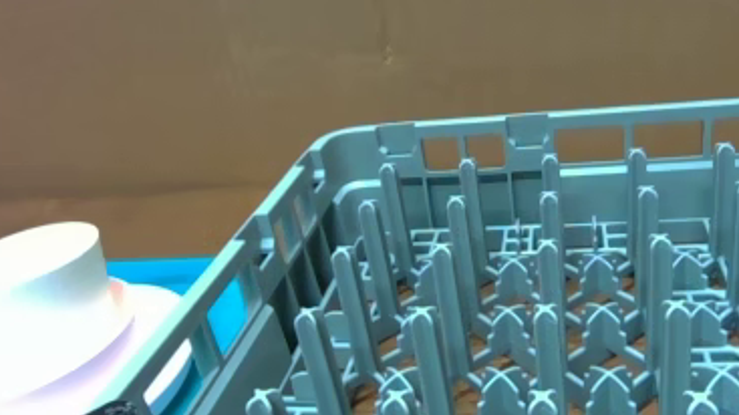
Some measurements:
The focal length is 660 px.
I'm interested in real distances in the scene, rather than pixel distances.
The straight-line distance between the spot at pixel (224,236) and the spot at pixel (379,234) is 0.228 metres.
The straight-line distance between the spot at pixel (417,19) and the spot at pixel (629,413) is 0.383 metres.
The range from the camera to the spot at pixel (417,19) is 0.562 metres.
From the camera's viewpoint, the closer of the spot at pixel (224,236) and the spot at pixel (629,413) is the spot at pixel (629,413).
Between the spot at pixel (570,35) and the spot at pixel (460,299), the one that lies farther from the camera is the spot at pixel (570,35).
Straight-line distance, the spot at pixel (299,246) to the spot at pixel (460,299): 0.104 metres.
